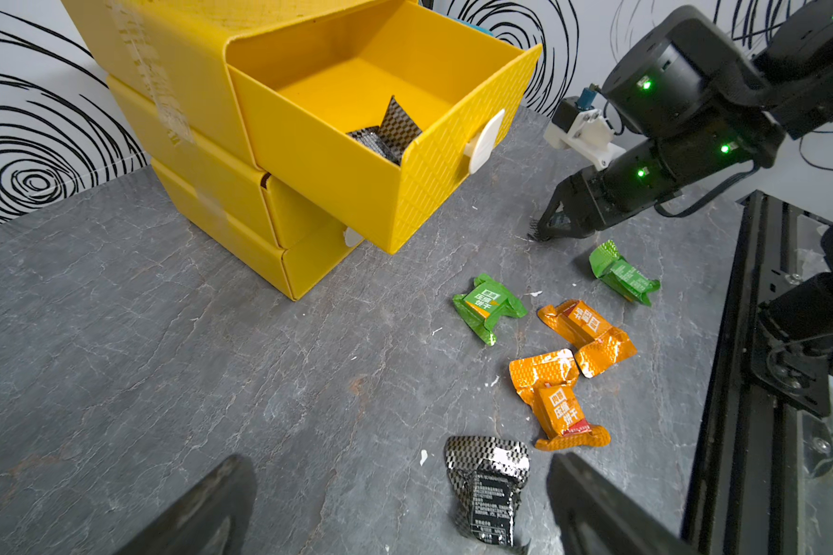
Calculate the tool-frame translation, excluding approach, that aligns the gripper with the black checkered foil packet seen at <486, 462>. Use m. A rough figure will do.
right: 0.07 m; down: 0.15 m

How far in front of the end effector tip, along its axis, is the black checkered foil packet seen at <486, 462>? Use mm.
~109 mm

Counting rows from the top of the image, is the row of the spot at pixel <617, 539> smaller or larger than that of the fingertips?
larger

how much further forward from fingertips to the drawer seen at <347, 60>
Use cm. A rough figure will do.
~32 cm

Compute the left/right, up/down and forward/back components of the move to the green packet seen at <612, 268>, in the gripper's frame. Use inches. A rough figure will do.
right: 10 in; down: 3 in; forward: 12 in

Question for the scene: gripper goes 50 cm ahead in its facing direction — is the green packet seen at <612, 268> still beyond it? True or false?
false

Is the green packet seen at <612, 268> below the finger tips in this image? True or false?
false

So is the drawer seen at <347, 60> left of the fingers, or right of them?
left

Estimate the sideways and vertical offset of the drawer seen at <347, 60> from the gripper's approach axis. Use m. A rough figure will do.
left: 0.05 m; up: 0.13 m

